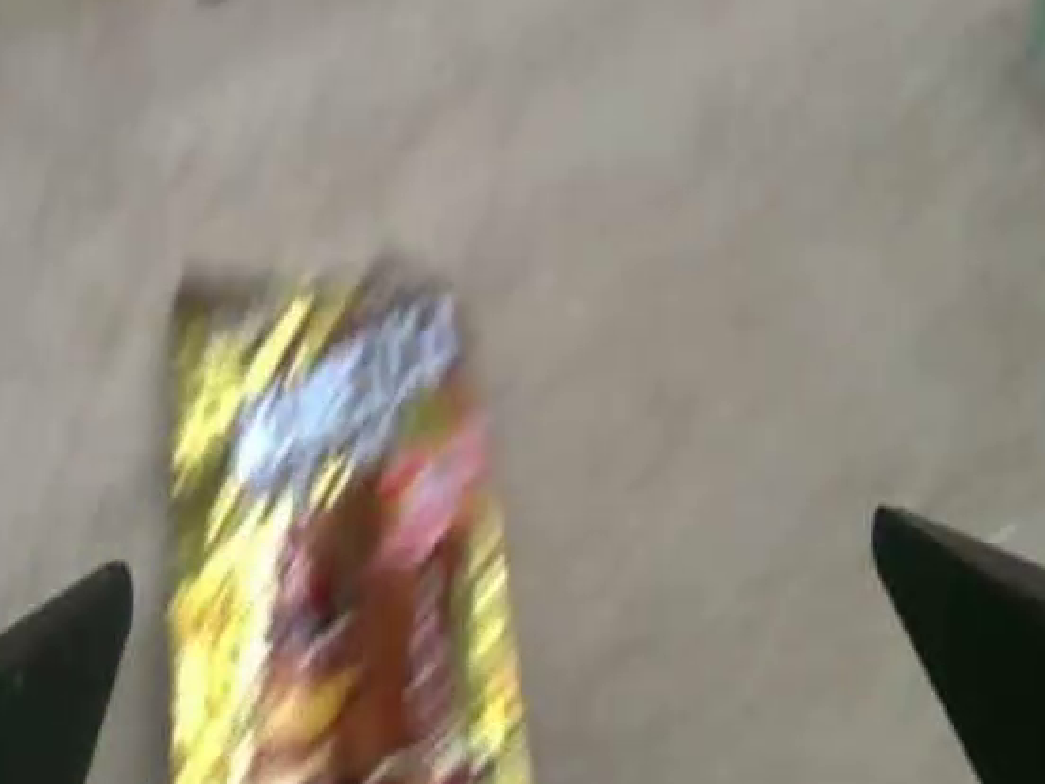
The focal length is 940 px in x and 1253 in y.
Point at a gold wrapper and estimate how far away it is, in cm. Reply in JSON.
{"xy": [356, 695], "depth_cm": 19.7}
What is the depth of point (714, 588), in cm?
22.2
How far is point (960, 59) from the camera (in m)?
0.30
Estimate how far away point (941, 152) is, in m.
0.29
